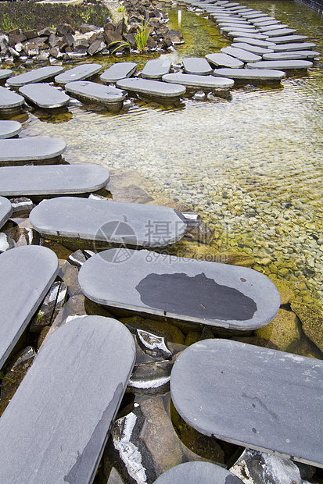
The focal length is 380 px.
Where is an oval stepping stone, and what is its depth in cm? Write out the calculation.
Position in the image: (180, 288)
Edges: (80, 272), (278, 305)
Span in the image = sqrt((278 - 80)**2 + (305 - 272)**2) = 201 px
Physical span ~ 95.0 cm
Depth = focal length * physical span / span in the image = 380 * 95.0 / 201 = 179.6 cm
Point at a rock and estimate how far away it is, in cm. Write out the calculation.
Position in the image: (281, 330)
Edges: (260, 337), (299, 321)
Span in the image = sqrt((299 - 260)**2 + (337 - 321)**2) = 42 px
Physical span ~ 20.2 cm
Depth = focal length * physical span / span in the image = 380 * 20.2 / 42 = 182.8 cm
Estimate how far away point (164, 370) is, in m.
1.580
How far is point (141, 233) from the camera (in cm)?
210.3
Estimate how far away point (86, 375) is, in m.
1.478
